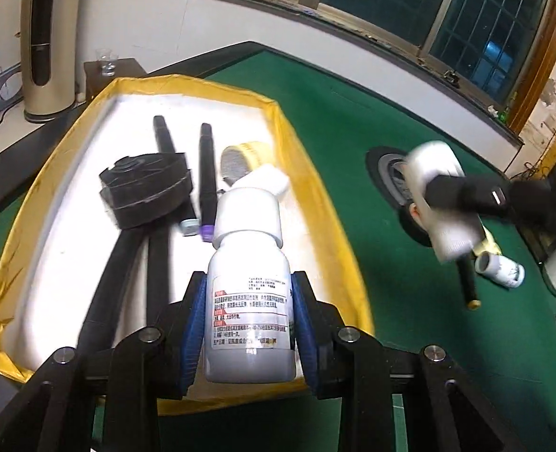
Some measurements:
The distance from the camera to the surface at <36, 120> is 116.5 cm.
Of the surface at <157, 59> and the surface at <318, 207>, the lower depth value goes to the surface at <318, 207>.
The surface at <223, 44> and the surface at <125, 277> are 141.1 cm apart.
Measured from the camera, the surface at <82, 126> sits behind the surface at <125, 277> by 5.1 cm.
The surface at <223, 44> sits 120.0 cm from the camera.
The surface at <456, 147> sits 64.1 cm from the camera.
